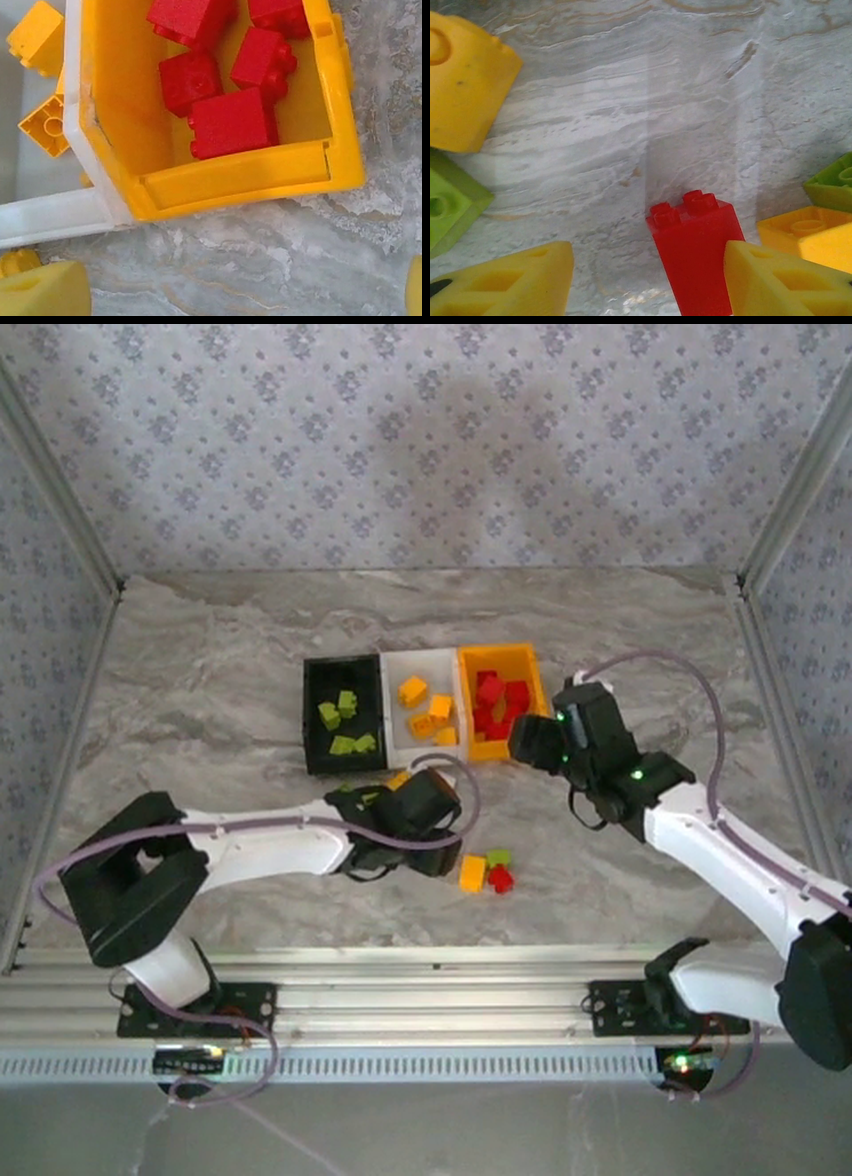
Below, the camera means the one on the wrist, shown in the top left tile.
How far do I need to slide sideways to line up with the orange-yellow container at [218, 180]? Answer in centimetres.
Left 1.2 cm
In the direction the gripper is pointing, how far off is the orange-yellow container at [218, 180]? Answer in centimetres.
Roughly 11.2 cm
